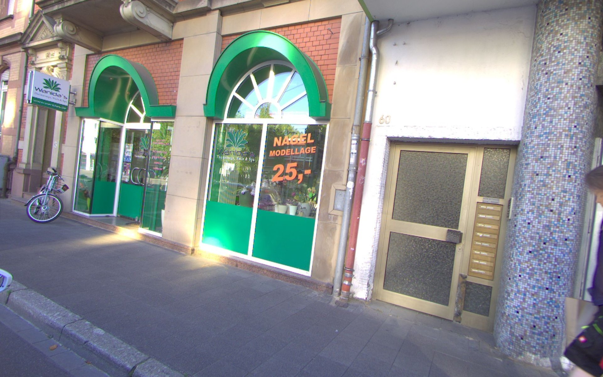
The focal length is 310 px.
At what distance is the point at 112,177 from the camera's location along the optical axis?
779 centimetres

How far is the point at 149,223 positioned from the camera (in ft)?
20.8

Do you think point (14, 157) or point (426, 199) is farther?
point (14, 157)

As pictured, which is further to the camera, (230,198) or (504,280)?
(230,198)

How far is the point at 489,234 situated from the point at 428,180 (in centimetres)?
96

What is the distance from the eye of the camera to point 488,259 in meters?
3.82

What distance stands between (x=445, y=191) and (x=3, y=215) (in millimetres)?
9210

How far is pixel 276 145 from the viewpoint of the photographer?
197 inches

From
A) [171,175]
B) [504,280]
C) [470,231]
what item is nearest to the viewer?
[504,280]

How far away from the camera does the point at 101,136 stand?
7412 millimetres

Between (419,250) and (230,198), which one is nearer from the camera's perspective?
(419,250)

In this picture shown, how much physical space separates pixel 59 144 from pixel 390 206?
8.62m

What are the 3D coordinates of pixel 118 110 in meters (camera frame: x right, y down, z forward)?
(-4.48, -2.01, 7.52)

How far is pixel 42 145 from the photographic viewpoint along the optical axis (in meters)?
9.14

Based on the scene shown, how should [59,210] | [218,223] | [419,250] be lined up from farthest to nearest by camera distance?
[59,210], [218,223], [419,250]

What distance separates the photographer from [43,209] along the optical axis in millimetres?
6802

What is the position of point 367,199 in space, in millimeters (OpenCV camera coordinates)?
(897, 38, 4308)

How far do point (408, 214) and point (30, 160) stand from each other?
10.5m

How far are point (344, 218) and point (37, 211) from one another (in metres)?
7.41

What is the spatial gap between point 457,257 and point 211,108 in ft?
14.5

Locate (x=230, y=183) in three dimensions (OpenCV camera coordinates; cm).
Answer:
(-141, -25, 607)

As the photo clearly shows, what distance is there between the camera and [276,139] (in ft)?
16.4

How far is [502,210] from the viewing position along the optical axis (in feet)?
12.3
